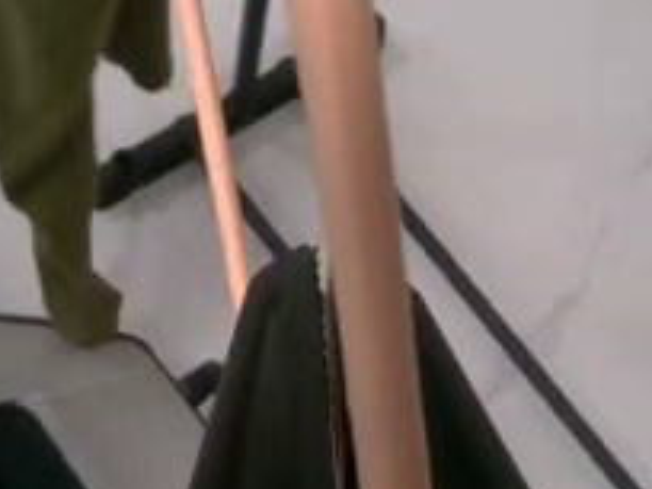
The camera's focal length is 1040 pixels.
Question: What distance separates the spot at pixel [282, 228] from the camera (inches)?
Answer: 45.8

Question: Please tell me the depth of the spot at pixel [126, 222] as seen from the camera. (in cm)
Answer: 114.2

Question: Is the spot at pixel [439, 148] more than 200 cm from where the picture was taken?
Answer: no

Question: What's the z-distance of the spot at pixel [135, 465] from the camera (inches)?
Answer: 31.0

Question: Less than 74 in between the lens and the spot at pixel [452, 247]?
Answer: yes

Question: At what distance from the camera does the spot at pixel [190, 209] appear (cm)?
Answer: 115.8

